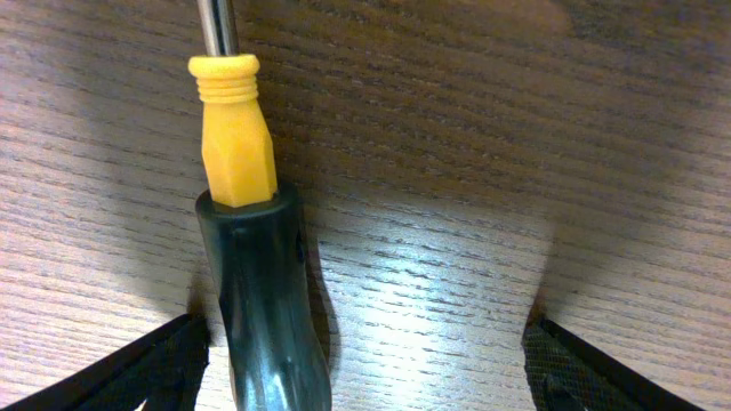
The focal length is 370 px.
the screwdriver relative offset (hand frame) (mm)	left 20; up 44; back 13
